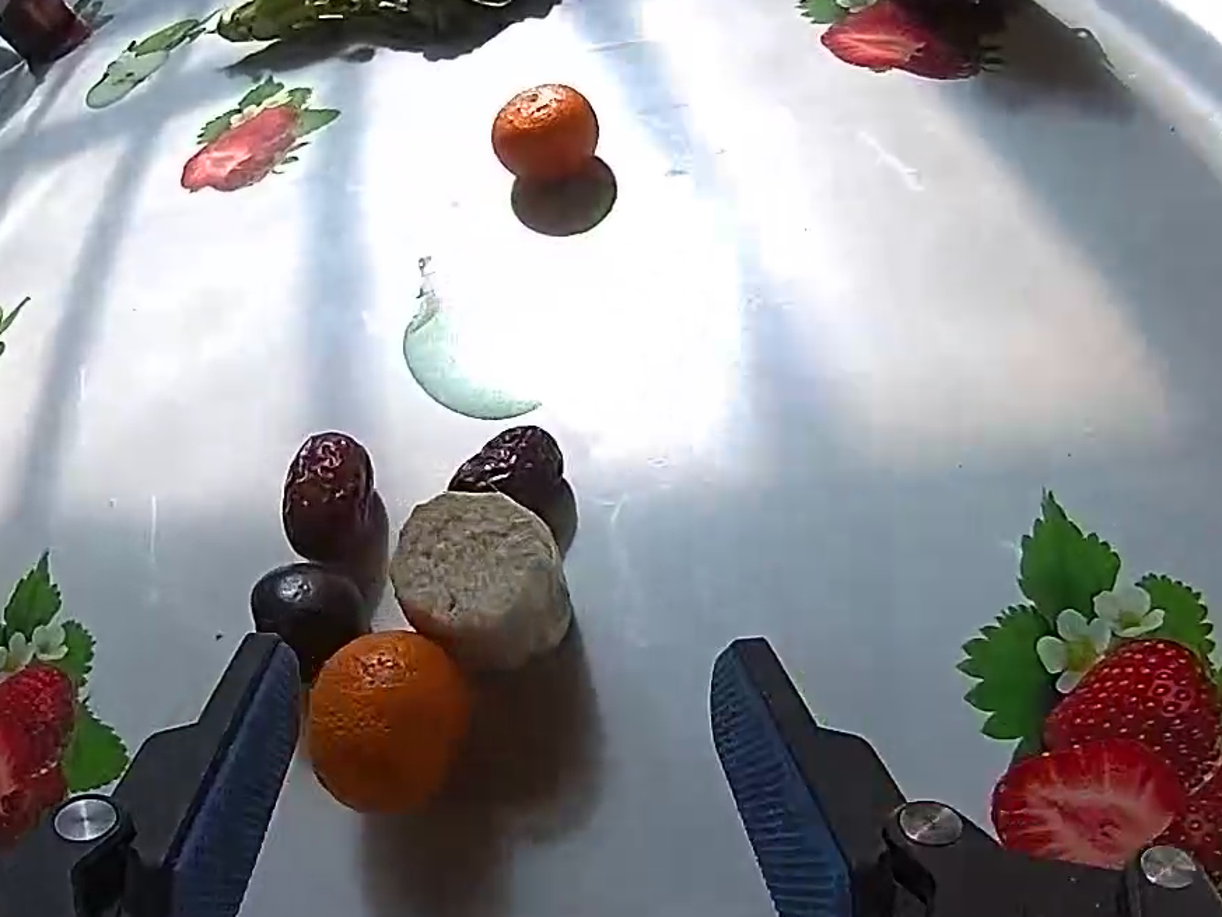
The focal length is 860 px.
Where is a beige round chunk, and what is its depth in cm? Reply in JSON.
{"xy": [479, 581], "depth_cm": 15.2}
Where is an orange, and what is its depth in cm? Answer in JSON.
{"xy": [385, 720], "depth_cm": 13.9}
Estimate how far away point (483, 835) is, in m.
0.151
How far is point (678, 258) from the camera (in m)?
0.224
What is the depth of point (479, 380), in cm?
21.8
